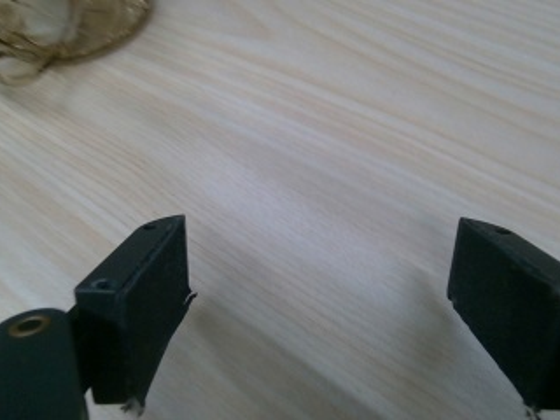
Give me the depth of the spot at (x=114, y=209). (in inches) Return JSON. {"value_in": 4.9}
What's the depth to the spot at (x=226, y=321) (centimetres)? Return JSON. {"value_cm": 10.9}
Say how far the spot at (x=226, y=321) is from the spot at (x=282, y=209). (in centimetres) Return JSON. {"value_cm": 3.9}
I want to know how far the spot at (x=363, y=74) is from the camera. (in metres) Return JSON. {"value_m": 0.150}
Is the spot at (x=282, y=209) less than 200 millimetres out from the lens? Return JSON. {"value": true}
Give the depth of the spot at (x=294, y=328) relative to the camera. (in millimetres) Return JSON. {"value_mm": 108}
